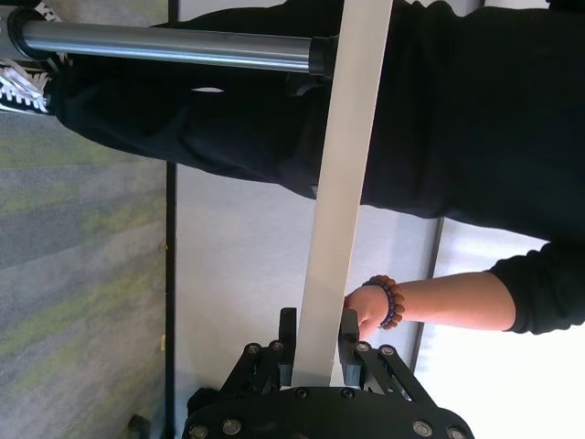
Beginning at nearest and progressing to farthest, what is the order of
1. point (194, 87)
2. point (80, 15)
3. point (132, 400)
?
point (194, 87) < point (80, 15) < point (132, 400)

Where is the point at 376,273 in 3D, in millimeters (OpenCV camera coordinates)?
(289, 178, 1247)

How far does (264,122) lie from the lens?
0.628 m

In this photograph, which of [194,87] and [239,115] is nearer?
[239,115]

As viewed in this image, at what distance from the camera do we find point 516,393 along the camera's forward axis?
1159 millimetres

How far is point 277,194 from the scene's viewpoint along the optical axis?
128.3cm

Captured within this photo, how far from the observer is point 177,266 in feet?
4.792

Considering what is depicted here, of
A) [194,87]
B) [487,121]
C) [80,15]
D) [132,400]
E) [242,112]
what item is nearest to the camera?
[487,121]

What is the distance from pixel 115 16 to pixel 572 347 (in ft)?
5.509

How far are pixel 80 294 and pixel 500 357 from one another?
1319 millimetres

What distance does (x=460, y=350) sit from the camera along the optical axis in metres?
1.191

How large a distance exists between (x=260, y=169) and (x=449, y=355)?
37.93 inches

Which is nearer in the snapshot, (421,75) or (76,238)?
(421,75)

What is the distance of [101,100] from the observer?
2.411ft

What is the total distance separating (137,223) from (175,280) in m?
0.328

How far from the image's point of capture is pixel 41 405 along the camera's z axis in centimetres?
97.5

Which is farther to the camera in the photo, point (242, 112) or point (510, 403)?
point (510, 403)

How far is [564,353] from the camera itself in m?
1.097

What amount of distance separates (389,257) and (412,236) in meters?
0.104

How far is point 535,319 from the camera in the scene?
51.9 cm

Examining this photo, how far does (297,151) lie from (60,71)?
574mm

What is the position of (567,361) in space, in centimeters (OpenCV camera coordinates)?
(84.6, 43.2, 109.9)

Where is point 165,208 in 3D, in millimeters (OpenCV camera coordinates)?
(-492, -49, 1400)
